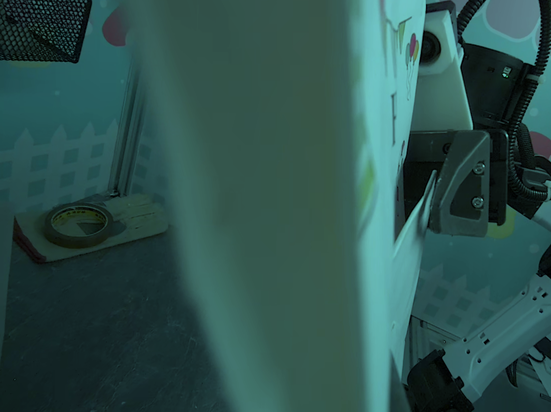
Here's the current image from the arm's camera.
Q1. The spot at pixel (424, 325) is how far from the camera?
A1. 76.8 cm

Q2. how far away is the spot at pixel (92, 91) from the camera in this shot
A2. 75.9 cm

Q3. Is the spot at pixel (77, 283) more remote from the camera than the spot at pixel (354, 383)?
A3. Yes

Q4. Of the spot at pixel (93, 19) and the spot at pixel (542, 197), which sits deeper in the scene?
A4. The spot at pixel (93, 19)

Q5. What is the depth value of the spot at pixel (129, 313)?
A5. 61.6 cm

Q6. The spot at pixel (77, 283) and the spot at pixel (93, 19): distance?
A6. 43.3 cm

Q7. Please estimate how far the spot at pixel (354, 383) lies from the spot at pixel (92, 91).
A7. 81.7 cm

